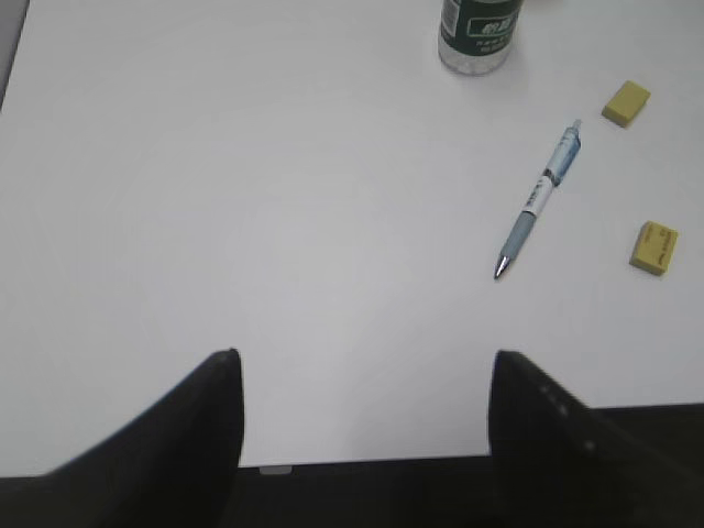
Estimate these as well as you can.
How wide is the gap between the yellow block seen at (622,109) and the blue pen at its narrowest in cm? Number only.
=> 2.3
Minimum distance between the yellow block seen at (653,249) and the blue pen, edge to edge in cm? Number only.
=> 6.3
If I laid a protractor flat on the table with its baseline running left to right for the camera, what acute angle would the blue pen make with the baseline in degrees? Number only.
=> 59
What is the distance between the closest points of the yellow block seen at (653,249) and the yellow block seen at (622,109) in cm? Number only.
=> 8.5
